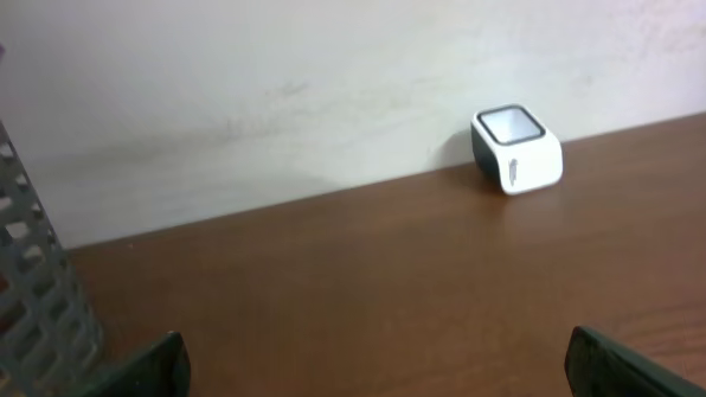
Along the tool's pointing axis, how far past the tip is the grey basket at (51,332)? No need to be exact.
About 14 cm along the axis.

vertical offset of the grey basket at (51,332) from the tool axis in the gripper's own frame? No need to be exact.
Move the gripper 13 cm down.

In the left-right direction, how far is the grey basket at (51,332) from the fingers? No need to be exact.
Maybe 24 cm to the left.

